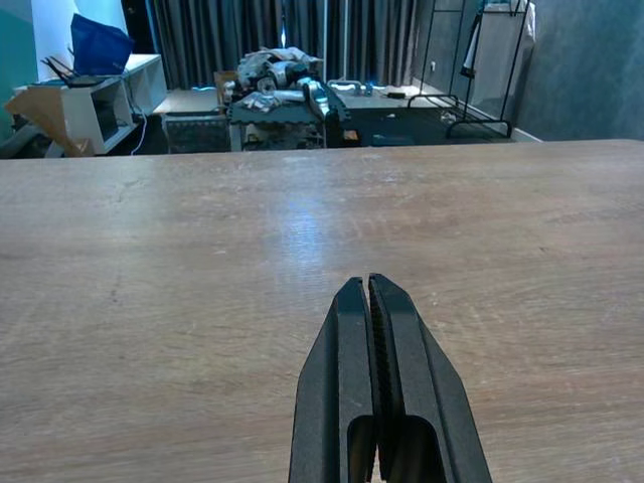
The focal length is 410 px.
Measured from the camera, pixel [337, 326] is 0.08 metres away.
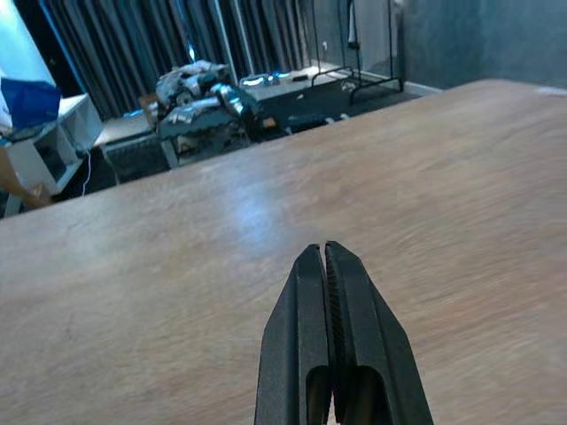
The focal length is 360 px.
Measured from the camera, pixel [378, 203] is 0.35 metres away.
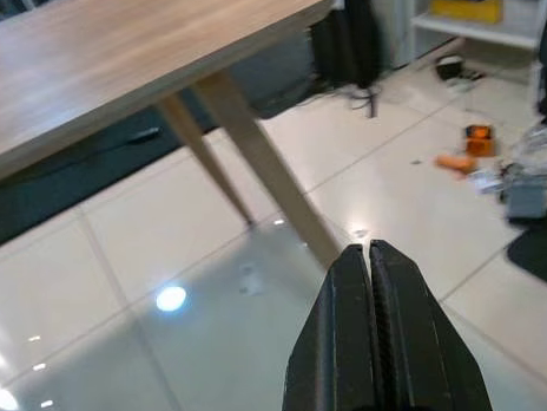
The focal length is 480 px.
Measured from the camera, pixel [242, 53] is 0.50 metres away.
